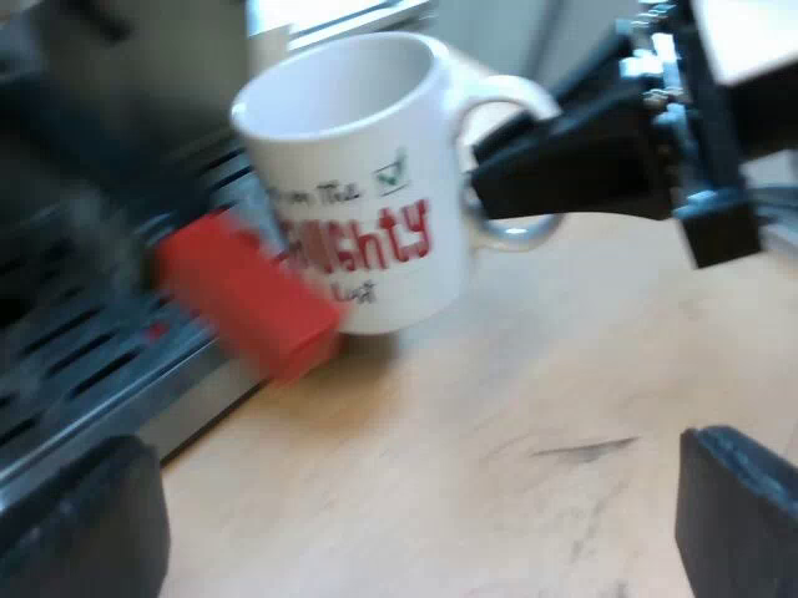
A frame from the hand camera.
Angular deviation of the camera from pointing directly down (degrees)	46
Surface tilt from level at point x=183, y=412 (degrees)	78
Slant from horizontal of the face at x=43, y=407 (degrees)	2
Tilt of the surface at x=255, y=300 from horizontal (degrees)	2
